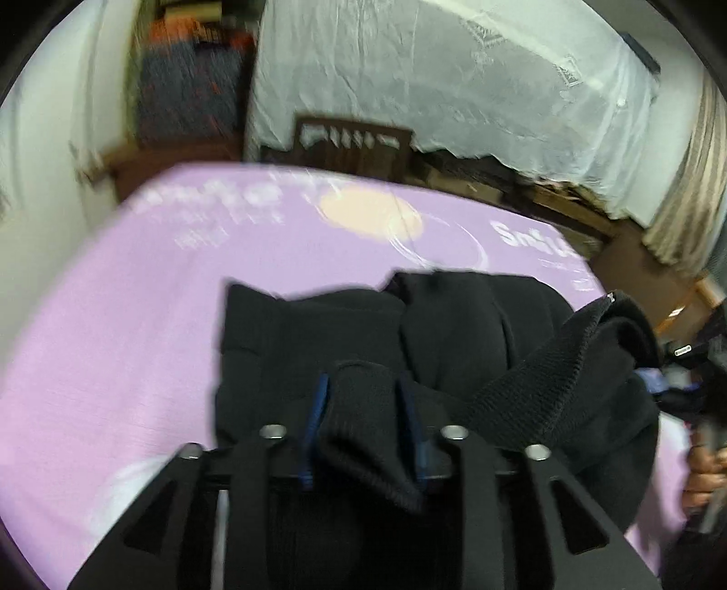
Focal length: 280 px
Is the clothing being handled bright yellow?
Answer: No, the clothing is black.
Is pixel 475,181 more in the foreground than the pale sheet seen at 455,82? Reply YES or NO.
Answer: NO
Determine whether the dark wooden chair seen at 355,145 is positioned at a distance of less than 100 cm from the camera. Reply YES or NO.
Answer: YES
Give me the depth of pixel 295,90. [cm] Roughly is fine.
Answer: Around 69 cm.
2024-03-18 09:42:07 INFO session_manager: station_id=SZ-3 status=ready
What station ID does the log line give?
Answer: The log line gives the station ID as SZ-3.
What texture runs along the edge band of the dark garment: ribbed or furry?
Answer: Ribbed
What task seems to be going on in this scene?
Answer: Folding a garment
